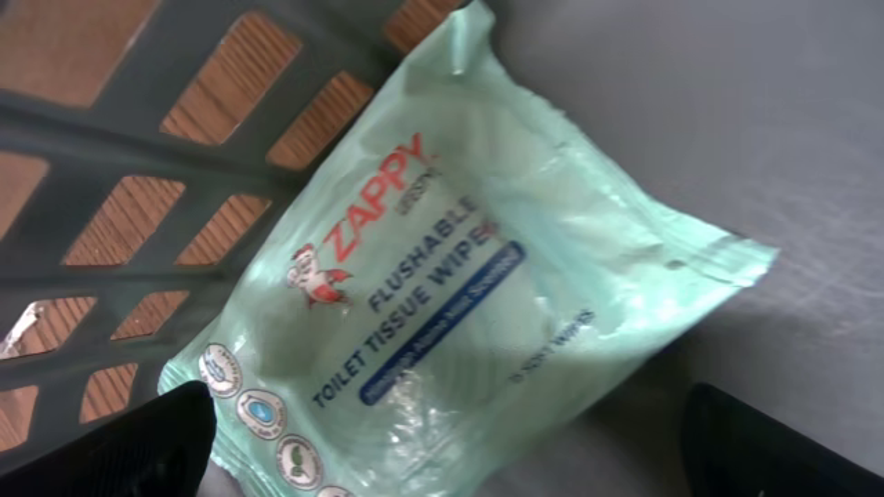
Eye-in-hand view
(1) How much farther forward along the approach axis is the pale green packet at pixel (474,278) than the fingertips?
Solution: 0.4 in.
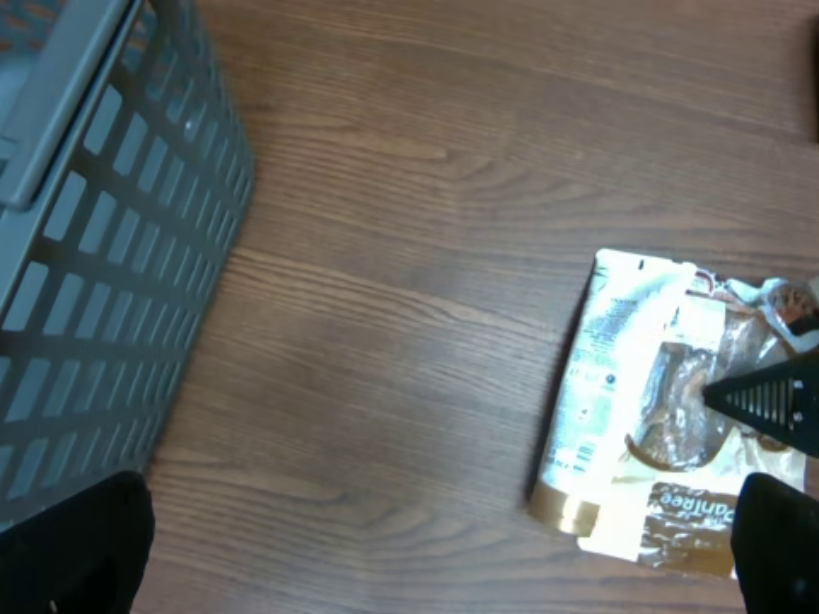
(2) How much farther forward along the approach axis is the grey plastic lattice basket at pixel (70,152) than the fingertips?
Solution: 4.9 in.
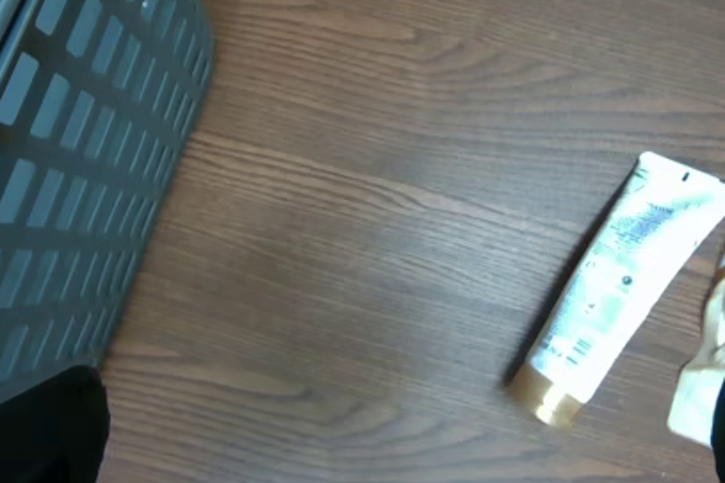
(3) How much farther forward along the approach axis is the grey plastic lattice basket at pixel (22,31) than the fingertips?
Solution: 4.9 in.
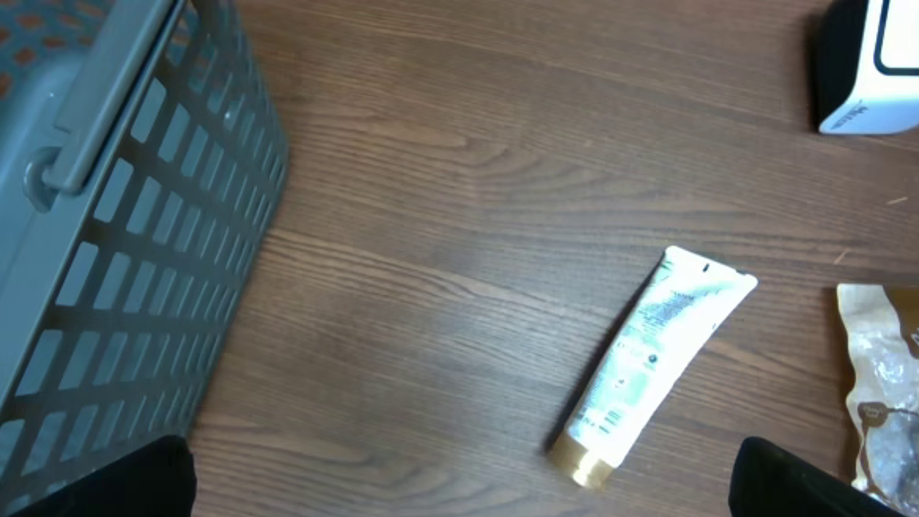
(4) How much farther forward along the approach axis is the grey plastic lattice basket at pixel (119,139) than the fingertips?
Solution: 4.8 in.
